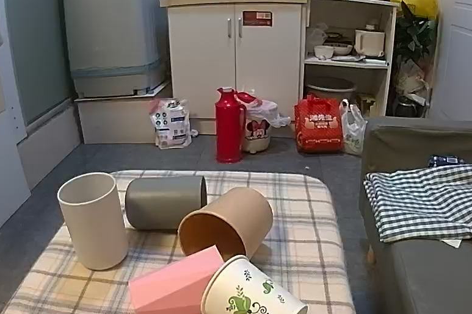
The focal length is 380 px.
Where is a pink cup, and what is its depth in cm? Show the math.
Pixel: (169, 294)
Edges: (135, 311), (211, 278)
Size in pixels = √((211 - 135)² + (311 - 278)²) = 83 px
Actual size ≈ 8.0 cm
Distance from the camera = focal length · actual size / size in pixels = 380 · 8.0 / 83 = 36.6 cm
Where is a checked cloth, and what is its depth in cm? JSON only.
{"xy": [468, 200], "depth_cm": 83.9}
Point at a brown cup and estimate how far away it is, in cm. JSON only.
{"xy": [233, 222], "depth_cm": 39.1}
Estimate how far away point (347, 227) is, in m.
1.375
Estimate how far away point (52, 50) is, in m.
1.725
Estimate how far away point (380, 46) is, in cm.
185.6
